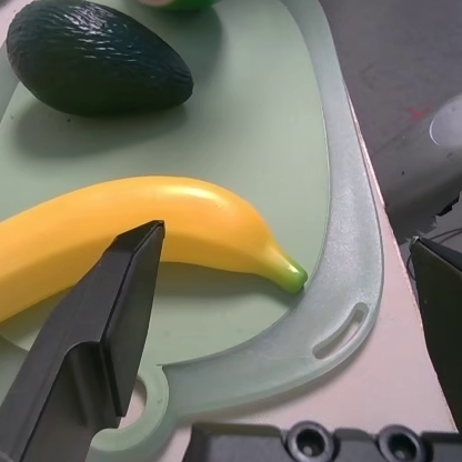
**If the avocado were slid sideways to the farther side edge of the photo, which edge would it reach, left or right?**
right

**Which half of the photo could you skip when looking for the avocado, right or left?**
right

**If the camera had to face away from the banana, which way would it rotate, left or right?**
right

**From which side should air be blown at the banana to move it away from the photo's middle, right or left?**
right

